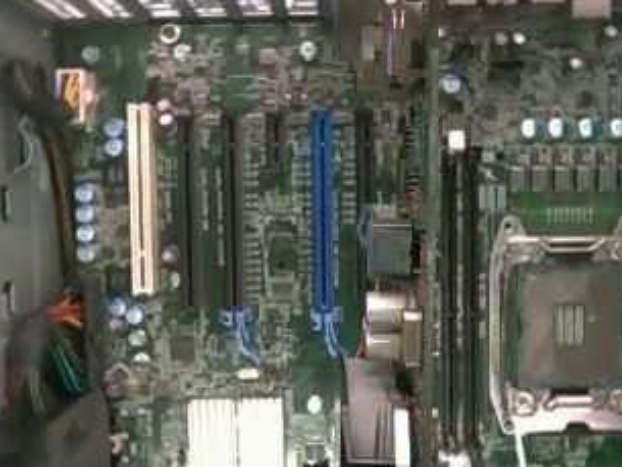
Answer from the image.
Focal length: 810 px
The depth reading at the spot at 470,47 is 368 mm.
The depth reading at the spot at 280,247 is 375 mm.
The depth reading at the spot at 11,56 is 327 mm.
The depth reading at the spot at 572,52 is 370 mm.
